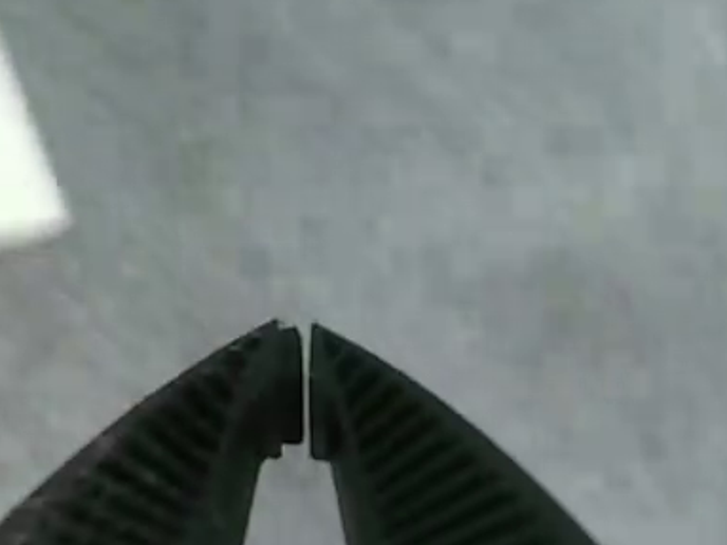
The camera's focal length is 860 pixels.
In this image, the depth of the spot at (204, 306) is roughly 17.6 centimeters.
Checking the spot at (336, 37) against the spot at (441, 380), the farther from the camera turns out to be the spot at (441, 380).
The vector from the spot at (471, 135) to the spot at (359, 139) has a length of 2.1 centimeters.
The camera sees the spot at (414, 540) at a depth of 9.2 centimeters.
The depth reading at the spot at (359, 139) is 15.9 centimeters.
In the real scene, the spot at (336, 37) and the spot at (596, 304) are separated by 7.5 centimeters, point to point.
